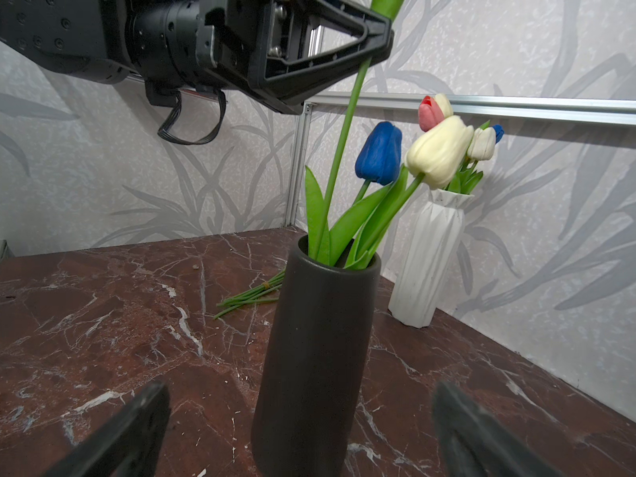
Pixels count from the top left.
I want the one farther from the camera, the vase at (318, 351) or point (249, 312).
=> Point (249, 312).
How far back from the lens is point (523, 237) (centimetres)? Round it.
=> 53 centimetres or so.
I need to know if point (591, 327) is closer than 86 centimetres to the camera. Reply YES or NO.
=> YES.
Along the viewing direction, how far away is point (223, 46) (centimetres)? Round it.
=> 16 centimetres, roughly.
